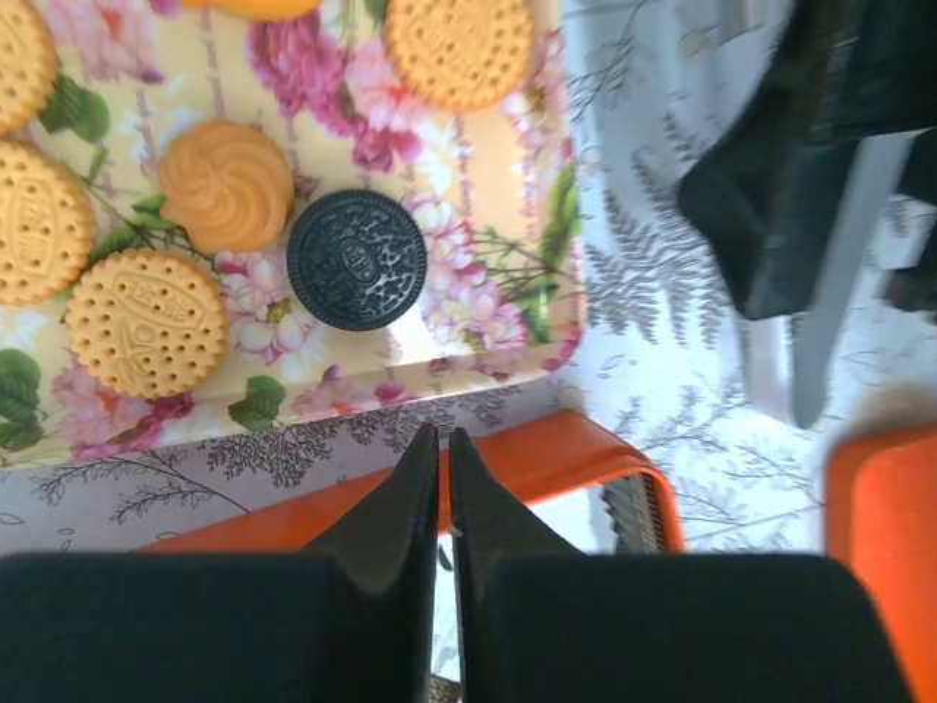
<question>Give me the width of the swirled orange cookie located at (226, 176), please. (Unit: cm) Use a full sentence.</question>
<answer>For the swirled orange cookie located at (226, 176), the width is 3.9 centimetres.</answer>
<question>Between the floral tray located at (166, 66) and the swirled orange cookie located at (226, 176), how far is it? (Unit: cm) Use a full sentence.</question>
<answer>The vector from the swirled orange cookie located at (226, 176) to the floral tray located at (166, 66) has a length of 4.2 centimetres.</answer>
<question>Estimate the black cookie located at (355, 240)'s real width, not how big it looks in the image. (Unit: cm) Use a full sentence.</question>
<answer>The black cookie located at (355, 240) is approximately 4.5 centimetres in width.</answer>
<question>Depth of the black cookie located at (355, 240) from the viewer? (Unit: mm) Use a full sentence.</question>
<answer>The black cookie located at (355, 240) is at a depth of 203 millimetres.</answer>
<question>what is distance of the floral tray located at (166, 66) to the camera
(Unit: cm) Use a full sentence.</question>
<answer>In this image, the depth of the floral tray located at (166, 66) is roughly 19.5 centimetres.</answer>
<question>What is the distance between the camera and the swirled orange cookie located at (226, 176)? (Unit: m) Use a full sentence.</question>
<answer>The swirled orange cookie located at (226, 176) sits 0.190 metres from the camera.</answer>
